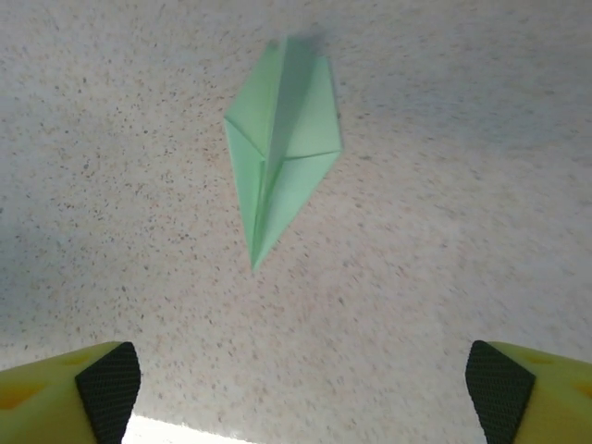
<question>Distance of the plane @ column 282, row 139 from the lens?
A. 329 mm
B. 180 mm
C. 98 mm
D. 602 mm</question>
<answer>A.</answer>
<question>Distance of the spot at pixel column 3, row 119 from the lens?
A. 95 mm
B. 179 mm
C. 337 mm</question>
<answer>C.</answer>
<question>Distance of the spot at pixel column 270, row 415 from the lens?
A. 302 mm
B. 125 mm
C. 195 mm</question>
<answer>A.</answer>
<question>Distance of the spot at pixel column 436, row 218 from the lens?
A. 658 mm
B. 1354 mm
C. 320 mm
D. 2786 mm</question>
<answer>C.</answer>
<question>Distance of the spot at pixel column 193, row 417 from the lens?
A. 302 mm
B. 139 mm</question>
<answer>A.</answer>
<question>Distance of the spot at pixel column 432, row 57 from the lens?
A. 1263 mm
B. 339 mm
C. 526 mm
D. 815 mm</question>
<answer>B.</answer>
